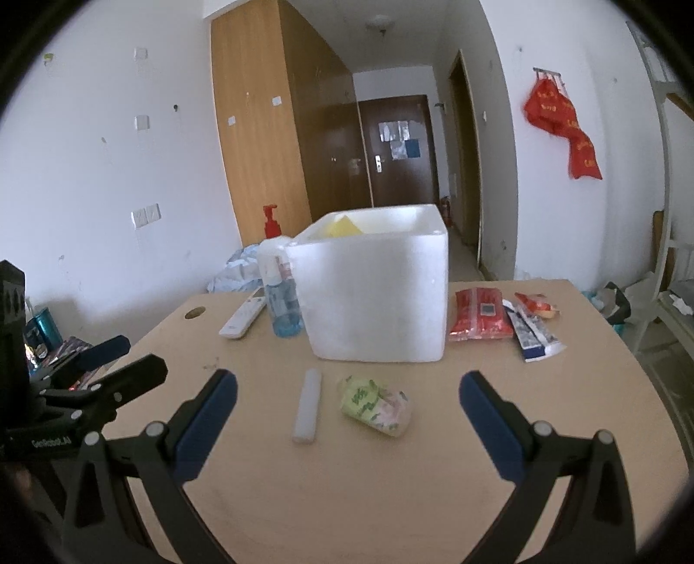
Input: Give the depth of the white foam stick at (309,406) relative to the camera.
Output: Estimated at 27.3 cm.
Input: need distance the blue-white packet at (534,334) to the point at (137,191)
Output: Looks like 156.7 cm.
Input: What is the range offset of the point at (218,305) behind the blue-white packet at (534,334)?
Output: About 27.0 cm further away.
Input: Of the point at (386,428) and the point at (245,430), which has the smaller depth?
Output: I'd say the point at (386,428).
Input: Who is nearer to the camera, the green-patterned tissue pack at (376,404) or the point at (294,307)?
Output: Closer: the green-patterned tissue pack at (376,404)
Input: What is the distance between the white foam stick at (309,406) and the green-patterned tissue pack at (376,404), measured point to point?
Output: About 7.7 cm.
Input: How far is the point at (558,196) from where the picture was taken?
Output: Its depth is about 110.2 cm.
